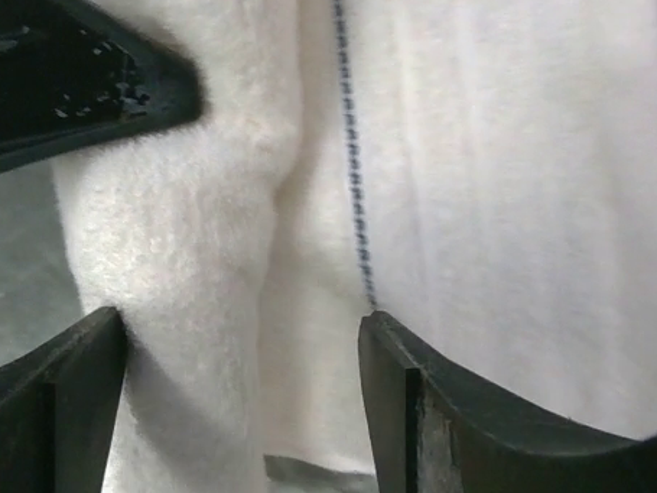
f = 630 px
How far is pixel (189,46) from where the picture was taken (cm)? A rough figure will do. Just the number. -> 13
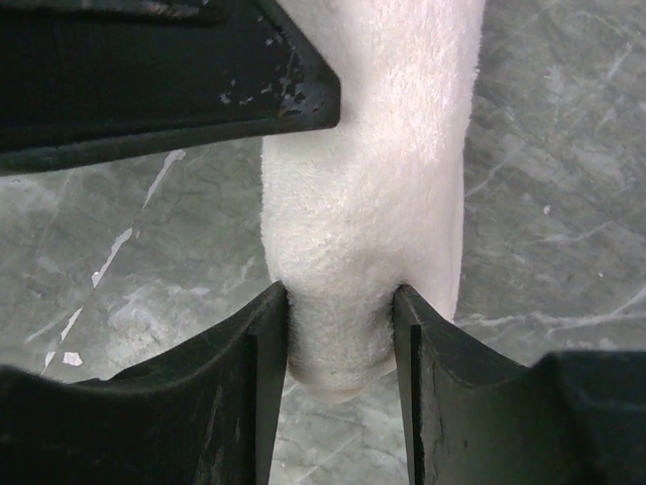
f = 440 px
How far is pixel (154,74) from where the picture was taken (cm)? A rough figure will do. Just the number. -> 9
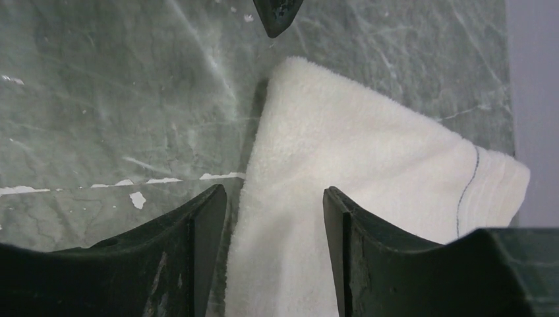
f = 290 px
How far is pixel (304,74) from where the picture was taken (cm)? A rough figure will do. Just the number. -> 17
